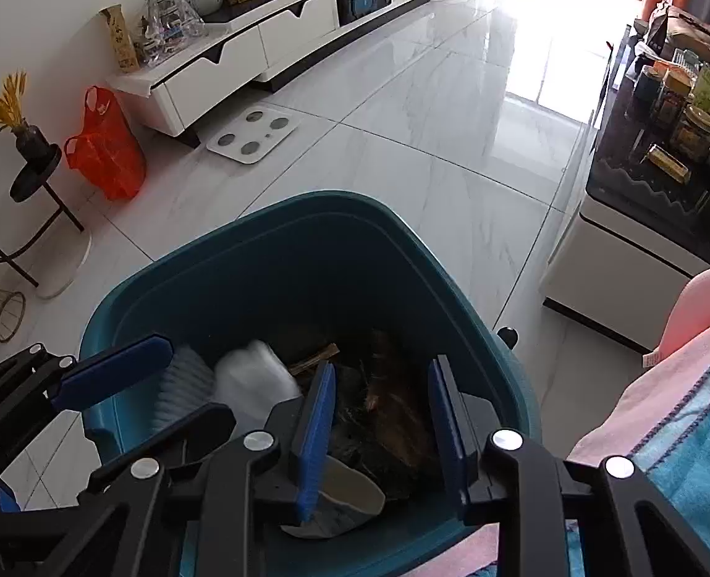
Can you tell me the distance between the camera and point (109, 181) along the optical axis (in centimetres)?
112.0

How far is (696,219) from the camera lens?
0.508 meters

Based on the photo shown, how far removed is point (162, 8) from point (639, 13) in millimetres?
3316

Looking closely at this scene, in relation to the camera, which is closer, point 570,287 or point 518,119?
point 570,287

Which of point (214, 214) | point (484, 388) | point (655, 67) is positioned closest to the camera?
point (484, 388)

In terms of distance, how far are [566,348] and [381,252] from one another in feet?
2.534

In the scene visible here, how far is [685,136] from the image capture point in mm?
540

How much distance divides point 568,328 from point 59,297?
5.185ft

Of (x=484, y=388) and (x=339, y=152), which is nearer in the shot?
(x=484, y=388)

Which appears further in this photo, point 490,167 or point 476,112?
point 476,112

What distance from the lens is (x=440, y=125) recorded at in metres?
1.287

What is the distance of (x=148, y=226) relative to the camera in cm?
114.1

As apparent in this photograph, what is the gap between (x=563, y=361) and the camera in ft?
2.564

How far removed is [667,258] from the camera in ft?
1.682

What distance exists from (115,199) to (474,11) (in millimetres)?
2387

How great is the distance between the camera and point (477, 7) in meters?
1.994

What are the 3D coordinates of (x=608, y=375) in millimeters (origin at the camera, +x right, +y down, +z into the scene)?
(598, 212, 741)

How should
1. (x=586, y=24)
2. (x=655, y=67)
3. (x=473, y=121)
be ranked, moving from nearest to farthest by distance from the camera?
(x=655, y=67), (x=473, y=121), (x=586, y=24)

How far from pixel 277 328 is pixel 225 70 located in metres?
1.387

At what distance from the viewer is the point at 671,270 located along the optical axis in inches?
20.49

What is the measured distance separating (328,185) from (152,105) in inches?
28.63

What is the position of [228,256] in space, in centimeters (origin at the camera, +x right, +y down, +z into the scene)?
(-7.6, -1.9, 22.0)

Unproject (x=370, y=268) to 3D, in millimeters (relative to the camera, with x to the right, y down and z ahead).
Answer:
(9, -12, 232)
